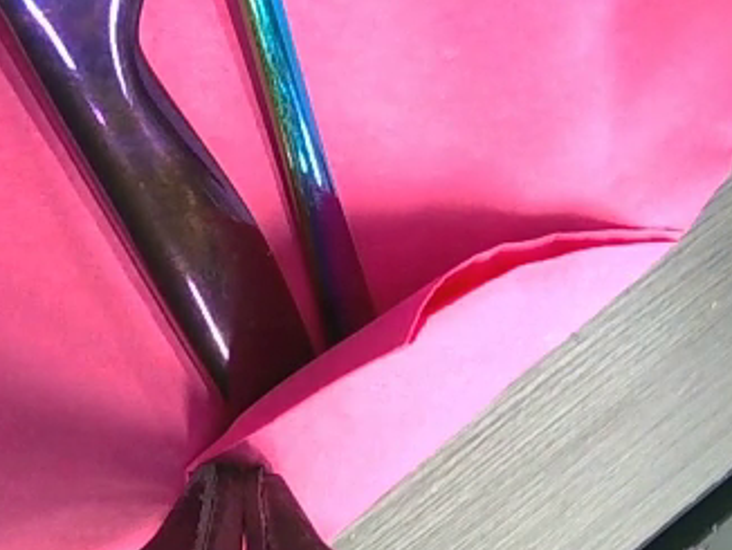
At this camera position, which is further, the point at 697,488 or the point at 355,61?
the point at 697,488

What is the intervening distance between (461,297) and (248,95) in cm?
5.3

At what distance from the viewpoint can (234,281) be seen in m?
0.127

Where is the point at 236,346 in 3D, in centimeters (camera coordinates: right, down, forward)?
(-2.0, 1.1, 13.4)

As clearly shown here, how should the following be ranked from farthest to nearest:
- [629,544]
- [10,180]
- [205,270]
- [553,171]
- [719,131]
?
[629,544], [719,131], [553,171], [205,270], [10,180]

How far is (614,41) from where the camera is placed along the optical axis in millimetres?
157

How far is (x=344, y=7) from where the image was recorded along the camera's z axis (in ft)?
0.390

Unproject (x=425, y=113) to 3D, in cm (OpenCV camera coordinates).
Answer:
(0.8, -2.4, 13.7)

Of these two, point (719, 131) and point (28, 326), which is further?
point (719, 131)

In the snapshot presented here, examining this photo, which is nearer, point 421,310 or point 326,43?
point 326,43

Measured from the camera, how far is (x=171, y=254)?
11.8cm

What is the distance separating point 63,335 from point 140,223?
19 millimetres

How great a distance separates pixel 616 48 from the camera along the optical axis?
6.22 inches

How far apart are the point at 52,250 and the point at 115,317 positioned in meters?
0.015

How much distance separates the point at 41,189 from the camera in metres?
0.103

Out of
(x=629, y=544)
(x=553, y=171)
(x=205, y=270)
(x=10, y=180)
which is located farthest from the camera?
(x=629, y=544)

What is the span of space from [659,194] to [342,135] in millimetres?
84

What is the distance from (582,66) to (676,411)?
0.475 ft

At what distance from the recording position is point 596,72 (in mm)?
158

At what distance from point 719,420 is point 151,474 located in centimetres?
21.3

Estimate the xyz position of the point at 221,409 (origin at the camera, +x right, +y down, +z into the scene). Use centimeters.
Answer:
(-2.3, 2.2, 14.0)

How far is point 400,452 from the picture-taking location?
0.169m

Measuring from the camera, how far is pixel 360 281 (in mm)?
145
